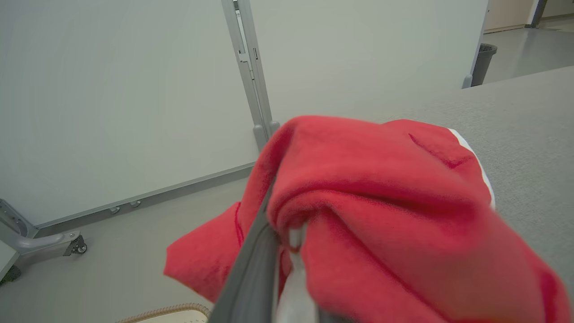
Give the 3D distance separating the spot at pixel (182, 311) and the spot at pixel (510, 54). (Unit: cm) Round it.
326 centimeters
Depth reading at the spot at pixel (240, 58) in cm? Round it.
72 centimeters
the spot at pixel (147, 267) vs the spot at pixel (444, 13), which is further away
the spot at pixel (444, 13)
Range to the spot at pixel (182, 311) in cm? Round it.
43 centimeters
